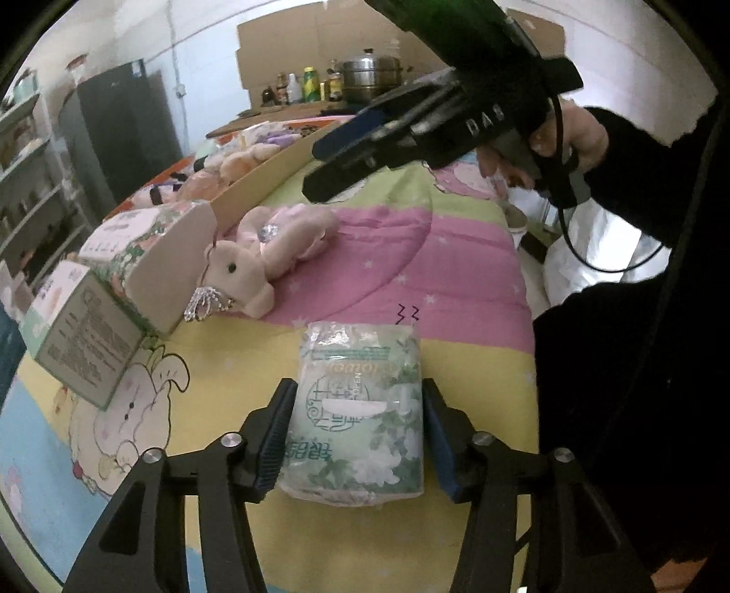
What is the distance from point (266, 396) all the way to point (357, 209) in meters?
0.17

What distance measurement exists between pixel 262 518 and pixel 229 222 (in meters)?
0.22

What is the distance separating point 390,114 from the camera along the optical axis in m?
0.17

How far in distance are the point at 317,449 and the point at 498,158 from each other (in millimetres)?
196

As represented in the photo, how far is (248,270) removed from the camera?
152 millimetres

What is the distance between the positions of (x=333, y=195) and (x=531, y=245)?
5.535ft

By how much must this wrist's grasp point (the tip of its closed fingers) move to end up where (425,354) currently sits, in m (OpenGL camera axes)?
(0.034, 0.013, -0.011)

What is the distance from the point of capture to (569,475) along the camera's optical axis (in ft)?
0.17

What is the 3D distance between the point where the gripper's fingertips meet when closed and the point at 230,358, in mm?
75

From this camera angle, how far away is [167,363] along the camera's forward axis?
0.14 m

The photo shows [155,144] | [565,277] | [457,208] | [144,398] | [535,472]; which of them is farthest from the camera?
[155,144]

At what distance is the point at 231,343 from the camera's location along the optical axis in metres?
0.15

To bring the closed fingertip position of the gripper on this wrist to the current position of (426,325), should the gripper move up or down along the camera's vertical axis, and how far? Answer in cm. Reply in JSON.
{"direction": "up", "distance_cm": 2.7}

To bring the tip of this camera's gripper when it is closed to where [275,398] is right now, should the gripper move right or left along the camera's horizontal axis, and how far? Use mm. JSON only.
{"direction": "left", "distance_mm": 31}

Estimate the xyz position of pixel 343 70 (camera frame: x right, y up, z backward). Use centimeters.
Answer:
(-6.7, 96.3, -81.5)

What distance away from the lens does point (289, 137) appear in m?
0.28

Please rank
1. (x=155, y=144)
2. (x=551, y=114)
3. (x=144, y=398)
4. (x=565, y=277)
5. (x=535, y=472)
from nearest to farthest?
(x=535, y=472) → (x=551, y=114) → (x=144, y=398) → (x=565, y=277) → (x=155, y=144)

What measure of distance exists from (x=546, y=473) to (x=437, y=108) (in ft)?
0.52

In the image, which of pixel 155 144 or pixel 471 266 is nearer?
pixel 471 266

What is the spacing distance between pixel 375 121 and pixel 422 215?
8.8 centimetres

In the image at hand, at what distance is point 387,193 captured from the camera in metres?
0.25

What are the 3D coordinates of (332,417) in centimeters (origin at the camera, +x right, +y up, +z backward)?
(-1.0, -3.8, -9.8)

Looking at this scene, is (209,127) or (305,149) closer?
(305,149)

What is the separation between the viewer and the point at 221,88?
1206 mm

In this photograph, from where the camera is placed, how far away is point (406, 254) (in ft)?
0.63

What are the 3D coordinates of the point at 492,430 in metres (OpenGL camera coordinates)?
(0.061, -0.055, -0.112)
